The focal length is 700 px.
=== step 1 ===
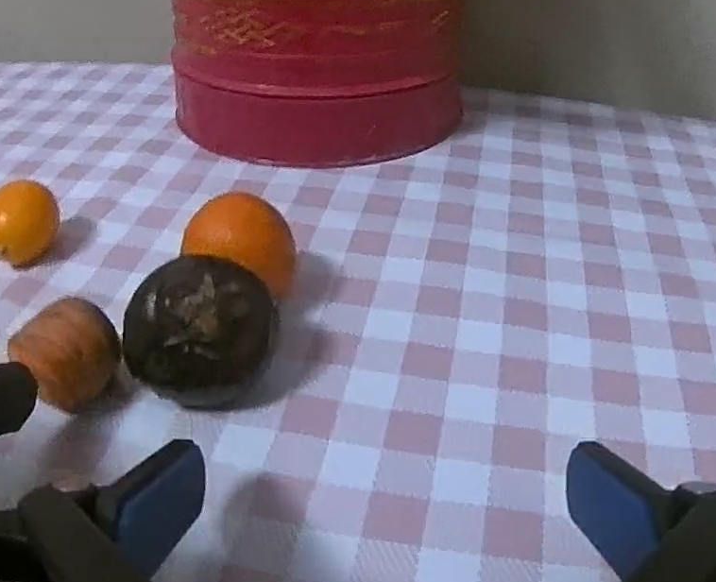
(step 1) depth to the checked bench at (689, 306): 9.4 in.
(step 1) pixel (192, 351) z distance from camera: 7.2 in.
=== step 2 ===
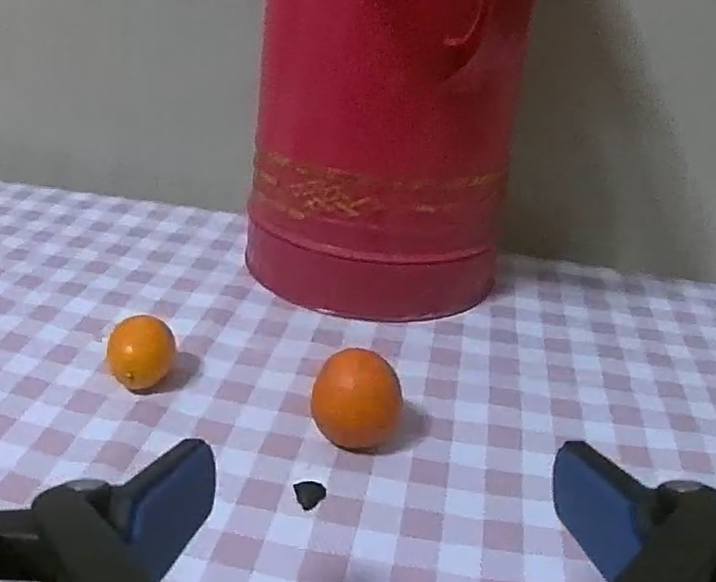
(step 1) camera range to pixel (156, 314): 7.2 in.
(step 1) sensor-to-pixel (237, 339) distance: 7.3 in.
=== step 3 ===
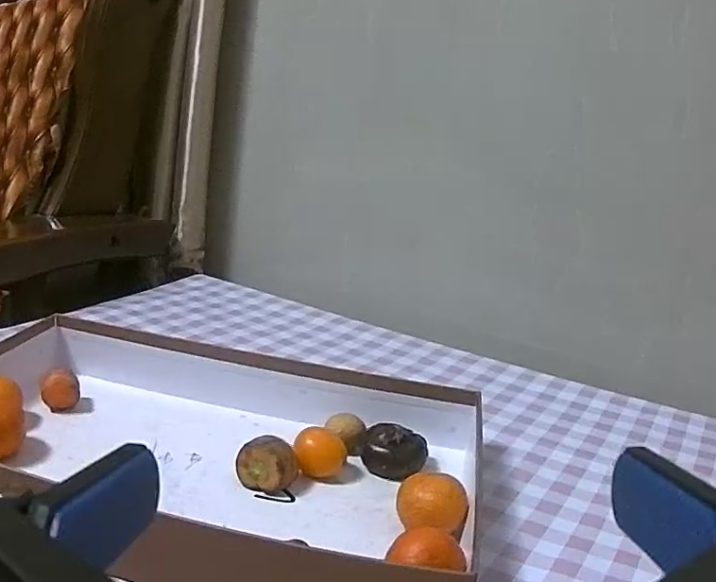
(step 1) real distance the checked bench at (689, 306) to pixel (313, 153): 6.8 in.
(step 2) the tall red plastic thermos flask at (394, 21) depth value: 12.3 in.
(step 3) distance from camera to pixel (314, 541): 14.2 in.
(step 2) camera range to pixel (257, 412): 11.6 in.
